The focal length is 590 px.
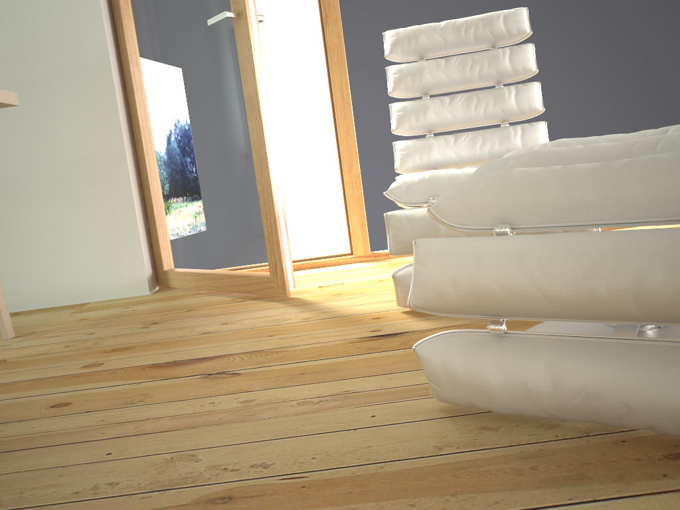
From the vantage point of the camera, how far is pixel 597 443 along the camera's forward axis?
2.76 feet

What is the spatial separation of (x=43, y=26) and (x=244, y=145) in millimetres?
1145

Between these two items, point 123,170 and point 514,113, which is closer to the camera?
point 514,113

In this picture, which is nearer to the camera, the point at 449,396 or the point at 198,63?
the point at 449,396

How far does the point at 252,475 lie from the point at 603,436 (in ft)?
1.71

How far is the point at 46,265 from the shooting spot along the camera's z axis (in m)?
2.63

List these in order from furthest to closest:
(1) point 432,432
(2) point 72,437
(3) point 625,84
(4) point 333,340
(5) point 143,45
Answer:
1. (3) point 625,84
2. (5) point 143,45
3. (4) point 333,340
4. (2) point 72,437
5. (1) point 432,432

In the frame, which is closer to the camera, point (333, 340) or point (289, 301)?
point (333, 340)

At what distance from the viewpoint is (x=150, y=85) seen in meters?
2.53

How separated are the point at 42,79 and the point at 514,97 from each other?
6.46 ft

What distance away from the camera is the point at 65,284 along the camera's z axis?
264 centimetres

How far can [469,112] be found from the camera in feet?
7.21

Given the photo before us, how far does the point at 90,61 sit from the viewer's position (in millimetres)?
2532

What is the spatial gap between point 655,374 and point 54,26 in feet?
8.60

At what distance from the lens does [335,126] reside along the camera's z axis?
274 cm

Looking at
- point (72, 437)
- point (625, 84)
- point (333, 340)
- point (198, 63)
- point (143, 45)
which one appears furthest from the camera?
point (625, 84)

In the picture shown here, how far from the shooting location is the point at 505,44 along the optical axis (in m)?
2.30

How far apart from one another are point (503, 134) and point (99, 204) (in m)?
1.73

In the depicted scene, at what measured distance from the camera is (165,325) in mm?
1978

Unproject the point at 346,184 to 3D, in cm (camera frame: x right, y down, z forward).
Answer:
(3, -25, 272)

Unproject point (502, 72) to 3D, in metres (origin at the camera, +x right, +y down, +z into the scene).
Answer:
(0.61, -0.62, 2.22)

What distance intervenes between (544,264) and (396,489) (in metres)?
0.37

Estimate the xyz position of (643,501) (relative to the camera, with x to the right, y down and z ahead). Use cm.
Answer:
(36, 31, 70)
